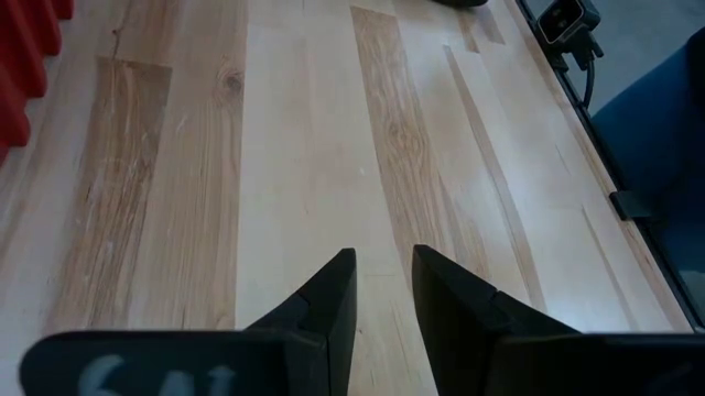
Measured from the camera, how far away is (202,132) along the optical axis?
208 millimetres

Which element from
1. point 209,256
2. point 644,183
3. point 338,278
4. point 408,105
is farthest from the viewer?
point 644,183

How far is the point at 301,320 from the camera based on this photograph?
2.42 inches

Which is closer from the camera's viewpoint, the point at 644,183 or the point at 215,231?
the point at 215,231

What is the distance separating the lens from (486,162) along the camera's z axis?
280 mm

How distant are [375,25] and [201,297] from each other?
0.271 m

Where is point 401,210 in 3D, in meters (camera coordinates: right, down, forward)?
(0.029, 0.006, 0.229)

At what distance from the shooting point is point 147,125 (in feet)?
0.651

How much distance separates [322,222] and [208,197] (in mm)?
63

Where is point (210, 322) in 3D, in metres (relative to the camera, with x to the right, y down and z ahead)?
(-0.066, 0.055, 0.162)

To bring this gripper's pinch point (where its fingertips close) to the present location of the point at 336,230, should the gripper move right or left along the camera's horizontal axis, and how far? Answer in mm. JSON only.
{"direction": "left", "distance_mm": 21}

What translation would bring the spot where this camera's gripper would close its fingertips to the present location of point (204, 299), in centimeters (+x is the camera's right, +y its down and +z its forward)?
(-8.1, 2.7, 5.6)

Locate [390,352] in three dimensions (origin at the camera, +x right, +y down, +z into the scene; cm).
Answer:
(1.8, 7.8, 18.3)

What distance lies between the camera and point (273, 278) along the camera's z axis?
18.1 cm

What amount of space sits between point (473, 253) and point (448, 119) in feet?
0.384

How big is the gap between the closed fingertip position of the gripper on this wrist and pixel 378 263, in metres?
0.097

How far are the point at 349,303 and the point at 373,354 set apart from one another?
0.380ft

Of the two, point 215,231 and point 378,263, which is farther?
point 378,263

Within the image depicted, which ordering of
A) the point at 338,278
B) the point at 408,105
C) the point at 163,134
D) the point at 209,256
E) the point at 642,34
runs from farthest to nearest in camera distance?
the point at 642,34
the point at 408,105
the point at 163,134
the point at 209,256
the point at 338,278

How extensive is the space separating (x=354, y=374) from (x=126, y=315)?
0.348 ft

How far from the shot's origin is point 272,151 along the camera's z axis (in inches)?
8.60

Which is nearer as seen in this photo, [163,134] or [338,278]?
[338,278]

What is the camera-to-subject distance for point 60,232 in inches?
6.26

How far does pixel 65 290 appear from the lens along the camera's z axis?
0.489 ft

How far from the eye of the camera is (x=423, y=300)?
0.306 ft

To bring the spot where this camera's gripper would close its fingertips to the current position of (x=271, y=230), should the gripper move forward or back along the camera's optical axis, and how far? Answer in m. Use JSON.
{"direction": "forward", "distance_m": 0.084}

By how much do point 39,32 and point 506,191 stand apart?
0.308m
